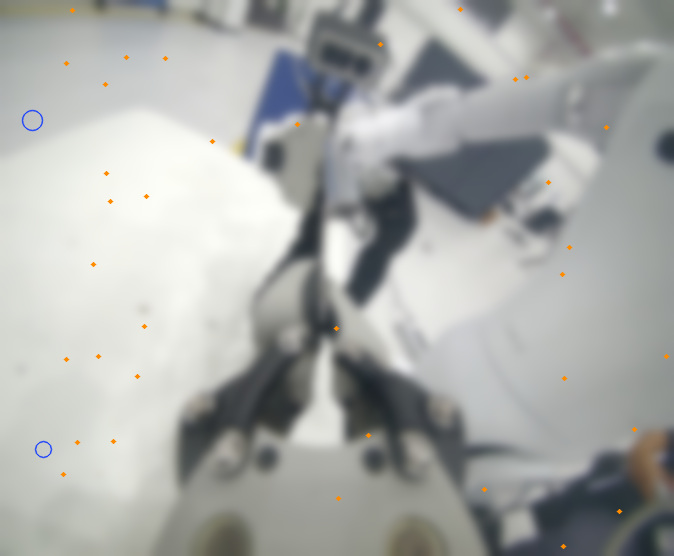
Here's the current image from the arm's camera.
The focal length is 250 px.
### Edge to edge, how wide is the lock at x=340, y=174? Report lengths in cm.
1.7 centimetres

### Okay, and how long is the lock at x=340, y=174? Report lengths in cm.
5.3 centimetres

